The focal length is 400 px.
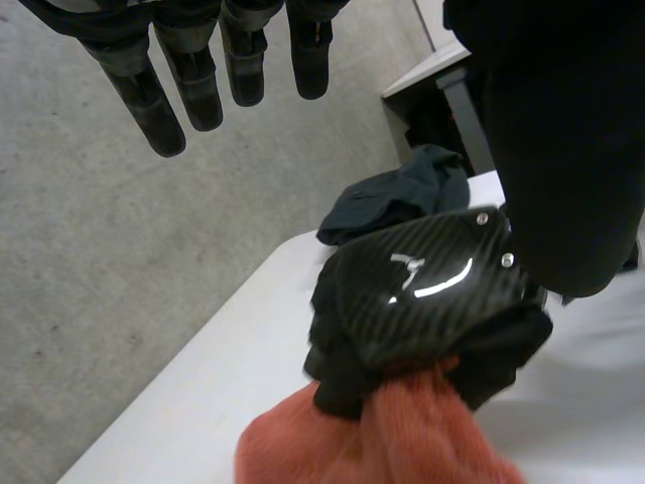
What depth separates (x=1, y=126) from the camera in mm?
578

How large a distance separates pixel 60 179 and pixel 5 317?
0.728ft

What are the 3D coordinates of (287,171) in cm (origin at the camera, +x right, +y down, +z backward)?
(-9.7, -20.0, -108.0)

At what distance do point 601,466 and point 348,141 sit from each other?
4.101ft

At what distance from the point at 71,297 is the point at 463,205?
0.61 meters

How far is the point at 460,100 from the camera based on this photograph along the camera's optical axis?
1.50 meters

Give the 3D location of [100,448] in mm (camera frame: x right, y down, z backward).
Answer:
(-316, 288, -556)

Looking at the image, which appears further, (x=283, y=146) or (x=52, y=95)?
(x=283, y=146)

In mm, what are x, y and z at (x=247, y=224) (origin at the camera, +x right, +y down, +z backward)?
(-177, -49, -921)

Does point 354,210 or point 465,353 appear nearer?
point 465,353

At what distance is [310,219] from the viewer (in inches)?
43.93

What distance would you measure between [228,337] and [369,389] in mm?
495

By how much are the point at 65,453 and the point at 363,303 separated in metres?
0.58

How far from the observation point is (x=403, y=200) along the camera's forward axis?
580 millimetres

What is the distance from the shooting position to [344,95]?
142.5 centimetres

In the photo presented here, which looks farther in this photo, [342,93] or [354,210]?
[342,93]

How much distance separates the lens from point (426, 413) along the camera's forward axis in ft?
0.62

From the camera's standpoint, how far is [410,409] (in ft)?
0.62

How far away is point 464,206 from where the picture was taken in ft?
1.96

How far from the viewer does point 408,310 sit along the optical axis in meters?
0.20

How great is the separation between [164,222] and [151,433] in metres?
0.38

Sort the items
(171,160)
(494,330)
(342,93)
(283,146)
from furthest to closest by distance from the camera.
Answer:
(342,93) > (283,146) > (171,160) > (494,330)

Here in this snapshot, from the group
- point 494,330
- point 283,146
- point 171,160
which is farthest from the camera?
point 283,146
